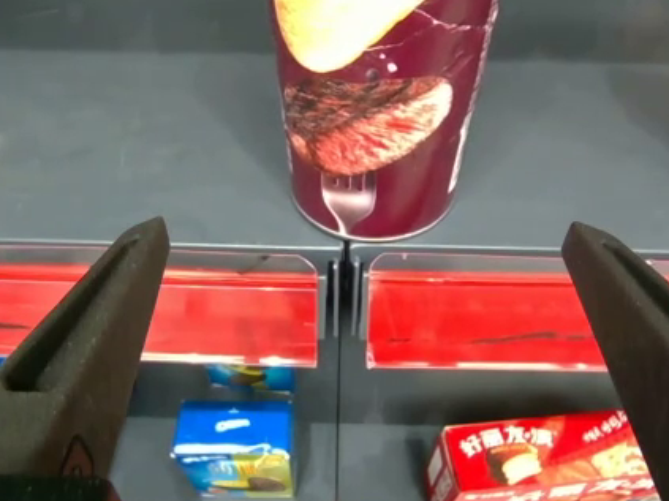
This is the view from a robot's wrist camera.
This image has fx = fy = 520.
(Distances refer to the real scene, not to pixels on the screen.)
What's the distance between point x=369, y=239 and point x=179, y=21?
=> The estimated distance from point x=179, y=21 to point x=369, y=239 is 19.8 cm.
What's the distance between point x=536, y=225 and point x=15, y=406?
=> The estimated distance from point x=15, y=406 to point x=536, y=225 is 18.0 cm.
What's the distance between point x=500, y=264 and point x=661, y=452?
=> The estimated distance from point x=661, y=452 to point x=500, y=264 is 10.5 cm.
